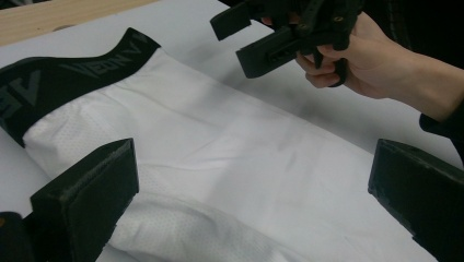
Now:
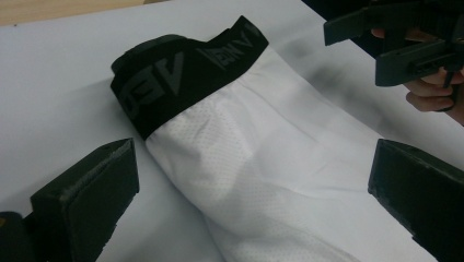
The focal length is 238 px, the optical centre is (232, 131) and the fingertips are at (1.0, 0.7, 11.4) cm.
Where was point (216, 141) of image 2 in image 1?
[76, 136]
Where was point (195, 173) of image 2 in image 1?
[57, 163]
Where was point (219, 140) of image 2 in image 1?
[81, 135]
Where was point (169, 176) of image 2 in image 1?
[44, 170]
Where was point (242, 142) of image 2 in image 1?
[111, 134]
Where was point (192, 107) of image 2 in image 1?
[51, 113]
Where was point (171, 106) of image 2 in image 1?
[30, 115]
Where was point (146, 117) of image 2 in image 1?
[11, 127]
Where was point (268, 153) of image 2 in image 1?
[146, 139]
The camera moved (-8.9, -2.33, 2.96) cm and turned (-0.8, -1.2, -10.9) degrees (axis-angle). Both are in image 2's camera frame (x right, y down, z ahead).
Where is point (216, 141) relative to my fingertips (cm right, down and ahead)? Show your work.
In image 1: (76, 136)
Lens distortion: small
With the camera's turn undone = (76, 136) rotated by (0.8, 1.2, 10.9) degrees = (85, 104)
Disparity in x = 85 - 216 = -131 px
Pixels from centre = 85 - 232 = -147 px
Depth = (focal length · move right - pixels from centre · move ahead) / disparity = (238 · (-8.9) - (-147) · 2.96) / (-131) = (-2118.2 - (-435.12)) / (-131) = -1683.08 / (-131) = 12.8 cm
Right of the camera = (x - centre x) · depth / focal length = (216 - 232) · 12.8 / 238 = -0.9 cm
Down from the camera = (y - centre y) · depth / focal length = (141 - 131) · 12.8 / 238 = 0.5 cm
Offset = (right, down, depth) - fingertips = (-0.9, 0.5, 12.8) - (1.0, 0.7, 11.4) = (-1.9, -0.2, 1.4) cm
Between the fingers? maybe
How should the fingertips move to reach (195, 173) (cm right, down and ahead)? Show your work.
In image 1: (57, 163)
Lens distortion: small
With the camera's turn undone = (57, 163) rotated by (0.8, 1.2, 10.9) degrees = (62, 127)
Disparity in x = 62 - 195 = -133 px
Pixels from centre = 62 - 232 = -170 px
Depth = (focal length · move right - pixels from centre · move ahead) / disparity = (238 · (-8.9) - (-170) · 2.96) / (-133) = (-2118.2 - (-503.2)) / (-133) = -1615 / (-133) = 12.1 cm
Right of the camera = (x - centre x) · depth / focal length = (195 - 232) · 12.1 / 238 = -1.9 cm
Down from the camera = (y - centre y) · depth / focal length = (173 - 131) · 12.1 / 238 = 2.1 cm
Offset = (right, down, depth) - fingertips = (-1.9, 2.1, 12.1) - (1.0, 0.7, 11.4) = (-2.9, 1.4, 0.7) cm
Between the fingers? maybe
